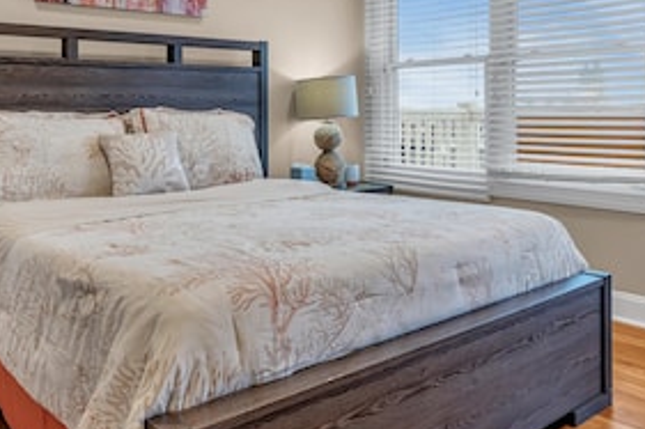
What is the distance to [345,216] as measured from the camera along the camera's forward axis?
2514mm

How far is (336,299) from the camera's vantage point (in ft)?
5.91

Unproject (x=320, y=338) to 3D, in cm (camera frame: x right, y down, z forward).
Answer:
(0, 30, 176)

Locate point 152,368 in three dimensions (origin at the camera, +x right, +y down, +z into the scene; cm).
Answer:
(-35, 31, 154)

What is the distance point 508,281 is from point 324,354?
79 cm

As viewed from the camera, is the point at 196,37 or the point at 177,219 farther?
the point at 196,37

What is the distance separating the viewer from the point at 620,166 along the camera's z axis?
341 centimetres

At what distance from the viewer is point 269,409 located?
1579 millimetres

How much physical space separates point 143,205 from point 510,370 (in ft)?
5.27

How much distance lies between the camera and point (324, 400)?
170 cm

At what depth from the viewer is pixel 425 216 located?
98.6 inches

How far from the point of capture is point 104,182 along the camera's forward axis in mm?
3190

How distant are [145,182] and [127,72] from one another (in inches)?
32.1

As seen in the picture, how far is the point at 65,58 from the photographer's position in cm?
345

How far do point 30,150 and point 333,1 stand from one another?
2.41 m

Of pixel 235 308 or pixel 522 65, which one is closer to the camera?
pixel 235 308

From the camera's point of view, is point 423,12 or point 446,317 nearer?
point 446,317

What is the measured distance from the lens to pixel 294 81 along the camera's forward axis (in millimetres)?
4516

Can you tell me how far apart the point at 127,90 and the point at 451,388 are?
95.9 inches

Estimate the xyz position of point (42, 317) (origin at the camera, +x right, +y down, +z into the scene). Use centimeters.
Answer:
(-78, 28, 204)

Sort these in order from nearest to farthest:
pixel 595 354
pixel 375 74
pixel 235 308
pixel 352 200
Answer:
pixel 235 308, pixel 595 354, pixel 352 200, pixel 375 74

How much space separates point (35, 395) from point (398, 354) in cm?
99

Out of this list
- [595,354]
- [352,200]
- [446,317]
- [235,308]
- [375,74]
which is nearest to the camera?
[235,308]
